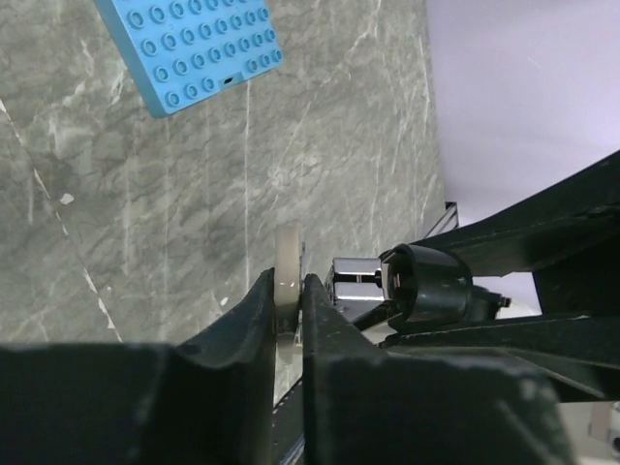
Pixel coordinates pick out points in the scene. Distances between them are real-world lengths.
Input: How far off is the spot at (586, 150) from the spot at (256, 308)?
Output: 67.3 centimeters
Input: How far does the camera sit from the spot at (590, 170)?
Output: Somewhere near 12.6 centimeters.
Input: Measured from the camera, is the spot at (472, 172) farther than the spot at (256, 308)? Write 1 for yes and 0 for no.
Output: 1
Input: Farther one, the spot at (264, 316) or the spot at (283, 159)?
Output: The spot at (283, 159) is the farther one.
Input: How far off is the spot at (555, 305) from whoever took this picture?
Output: Roughly 15.9 centimeters.
Input: how far is it the spot at (555, 305) to the spot at (264, 316)
Output: They're about 13.0 centimeters apart.
Input: The spot at (586, 150) — depth?
Output: I'd estimate 58.3 centimeters.
